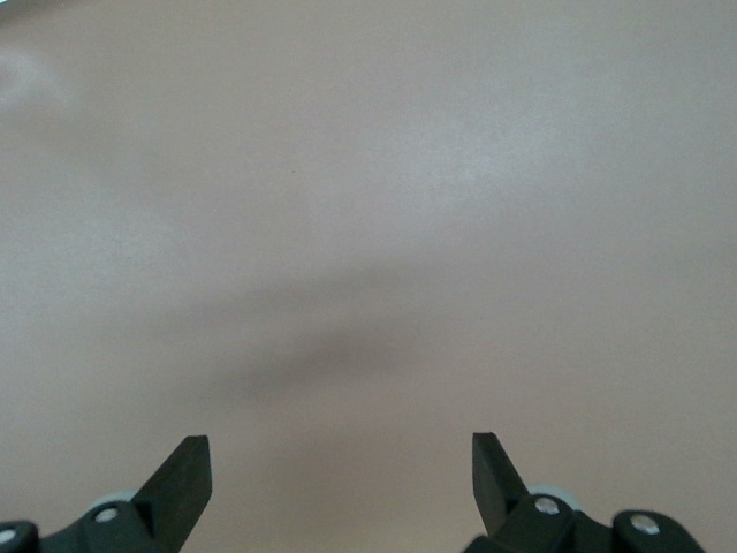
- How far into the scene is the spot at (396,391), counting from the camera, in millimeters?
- 587 mm.
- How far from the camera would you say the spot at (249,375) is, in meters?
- 0.598 m.
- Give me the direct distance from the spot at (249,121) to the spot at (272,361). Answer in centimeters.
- 30.7 cm.
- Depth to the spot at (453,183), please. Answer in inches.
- 21.3 in.
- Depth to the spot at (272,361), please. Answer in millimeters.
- 593 mm.
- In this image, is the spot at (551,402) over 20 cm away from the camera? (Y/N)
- Y.
